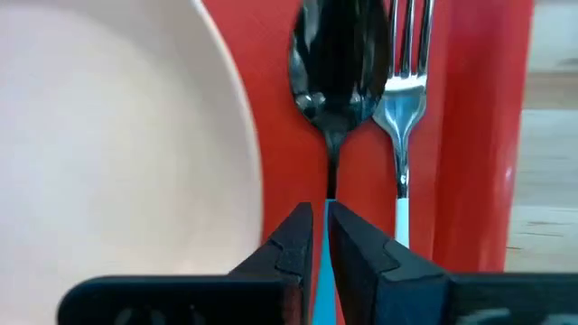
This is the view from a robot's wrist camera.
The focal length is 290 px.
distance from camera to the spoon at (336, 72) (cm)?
12.6 centimetres
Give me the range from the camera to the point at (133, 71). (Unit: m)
0.138 metres
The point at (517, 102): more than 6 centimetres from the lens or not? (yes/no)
Yes
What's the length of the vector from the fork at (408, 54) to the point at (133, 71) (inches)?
5.0 inches
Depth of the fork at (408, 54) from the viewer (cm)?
12.6 centimetres
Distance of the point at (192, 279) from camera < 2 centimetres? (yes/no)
No
